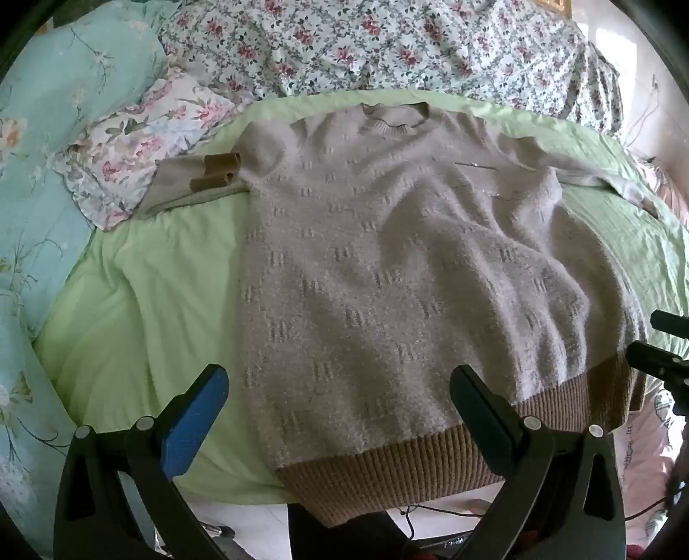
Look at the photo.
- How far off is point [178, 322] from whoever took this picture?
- approx. 23.2 centimeters
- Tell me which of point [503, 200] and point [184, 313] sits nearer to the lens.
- point [184, 313]
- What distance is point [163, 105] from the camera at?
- approx. 35.8 centimeters
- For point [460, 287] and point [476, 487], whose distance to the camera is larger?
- point [460, 287]
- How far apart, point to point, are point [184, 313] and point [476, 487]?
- approx. 30.5 centimeters
